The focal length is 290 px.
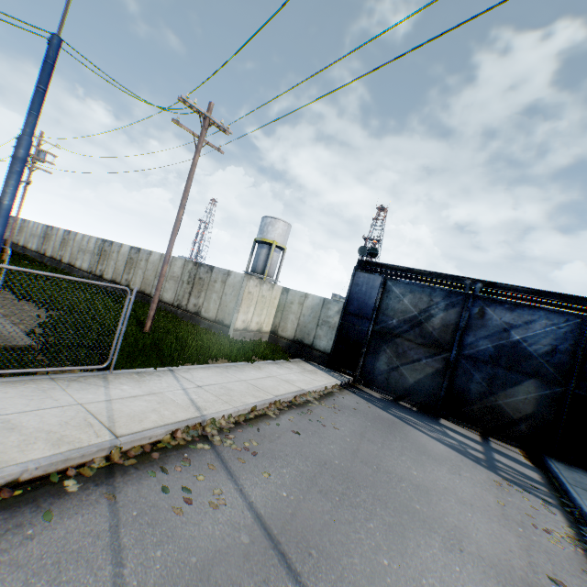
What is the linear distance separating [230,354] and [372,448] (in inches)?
272

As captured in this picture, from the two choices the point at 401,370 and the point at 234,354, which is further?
the point at 401,370

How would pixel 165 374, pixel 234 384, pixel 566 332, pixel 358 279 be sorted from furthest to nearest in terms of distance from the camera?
pixel 358 279
pixel 566 332
pixel 234 384
pixel 165 374

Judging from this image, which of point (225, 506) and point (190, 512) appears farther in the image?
point (225, 506)

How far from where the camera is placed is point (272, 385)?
998 centimetres

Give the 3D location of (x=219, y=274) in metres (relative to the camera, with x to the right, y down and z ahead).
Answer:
(-4.07, -1.04, 16.19)

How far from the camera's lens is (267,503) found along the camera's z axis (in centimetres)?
461

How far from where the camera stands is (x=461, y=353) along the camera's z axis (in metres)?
12.9

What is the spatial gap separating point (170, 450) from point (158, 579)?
91.4 inches

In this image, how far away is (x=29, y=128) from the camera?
734cm

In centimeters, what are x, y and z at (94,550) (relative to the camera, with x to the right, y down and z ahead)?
(-214, 277, 316)

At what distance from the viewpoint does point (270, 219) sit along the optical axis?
37.5m

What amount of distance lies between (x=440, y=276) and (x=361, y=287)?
3.76 metres

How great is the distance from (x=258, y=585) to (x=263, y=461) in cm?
243

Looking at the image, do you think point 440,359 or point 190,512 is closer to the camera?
point 190,512

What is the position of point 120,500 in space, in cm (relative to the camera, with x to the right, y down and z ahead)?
(-229, 274, 389)

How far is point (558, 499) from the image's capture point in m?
7.80

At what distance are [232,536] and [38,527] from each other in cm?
218

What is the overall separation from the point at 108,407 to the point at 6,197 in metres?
5.98

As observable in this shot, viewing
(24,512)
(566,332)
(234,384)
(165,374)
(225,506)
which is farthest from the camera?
(566,332)

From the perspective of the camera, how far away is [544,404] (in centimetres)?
1128

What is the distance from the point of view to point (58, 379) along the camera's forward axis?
6.25 m

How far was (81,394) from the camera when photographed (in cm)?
588
